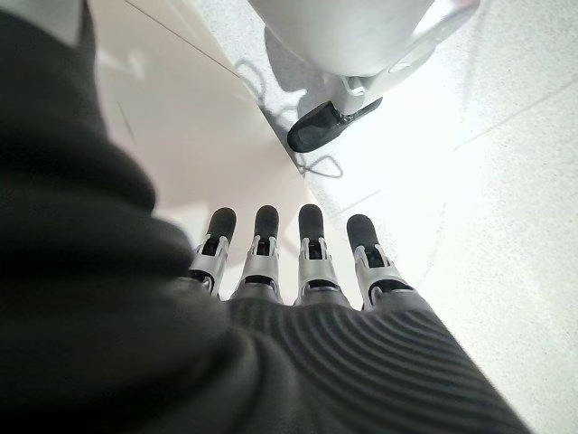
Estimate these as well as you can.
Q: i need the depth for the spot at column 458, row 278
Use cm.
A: 50.9 cm
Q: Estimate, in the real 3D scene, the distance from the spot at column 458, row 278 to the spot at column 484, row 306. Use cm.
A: 6.1 cm
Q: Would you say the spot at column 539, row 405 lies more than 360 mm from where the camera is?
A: yes
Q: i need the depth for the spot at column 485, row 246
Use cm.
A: 48.9 cm
